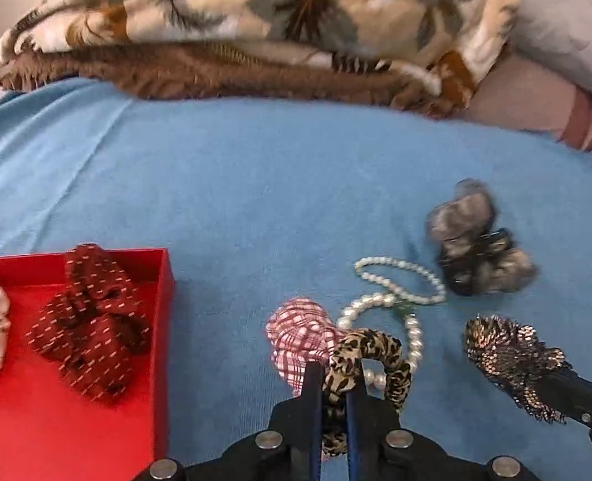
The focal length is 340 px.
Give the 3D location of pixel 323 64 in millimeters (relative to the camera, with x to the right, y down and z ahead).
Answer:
(32, -245, 429)

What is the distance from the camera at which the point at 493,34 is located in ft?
1.204

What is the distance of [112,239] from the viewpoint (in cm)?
26.5

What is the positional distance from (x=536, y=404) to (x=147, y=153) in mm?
414

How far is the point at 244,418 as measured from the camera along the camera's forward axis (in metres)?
0.183

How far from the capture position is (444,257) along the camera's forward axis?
249mm

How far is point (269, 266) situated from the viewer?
0.857 feet

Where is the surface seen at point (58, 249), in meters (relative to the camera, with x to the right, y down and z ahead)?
(-0.212, 0.001, 0.251)

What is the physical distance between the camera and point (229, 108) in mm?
428

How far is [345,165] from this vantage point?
0.360 meters

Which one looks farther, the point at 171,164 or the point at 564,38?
the point at 564,38

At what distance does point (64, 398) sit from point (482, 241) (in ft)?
1.083

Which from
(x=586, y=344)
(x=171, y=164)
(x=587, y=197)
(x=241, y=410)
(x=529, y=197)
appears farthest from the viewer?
(x=587, y=197)

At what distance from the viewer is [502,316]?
0.805 ft

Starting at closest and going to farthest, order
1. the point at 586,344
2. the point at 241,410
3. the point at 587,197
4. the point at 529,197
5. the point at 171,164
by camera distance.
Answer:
the point at 241,410 → the point at 586,344 → the point at 171,164 → the point at 529,197 → the point at 587,197

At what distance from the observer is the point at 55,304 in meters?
0.186

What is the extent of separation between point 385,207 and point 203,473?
28.9 cm

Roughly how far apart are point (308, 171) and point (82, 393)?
0.920ft

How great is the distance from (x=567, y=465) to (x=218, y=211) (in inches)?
14.19

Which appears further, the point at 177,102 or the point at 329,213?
the point at 177,102

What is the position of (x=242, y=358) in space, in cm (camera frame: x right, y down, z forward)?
(-3.6, 7.5, 21.0)

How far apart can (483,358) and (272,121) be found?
0.351 m

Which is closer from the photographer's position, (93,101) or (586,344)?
(586,344)
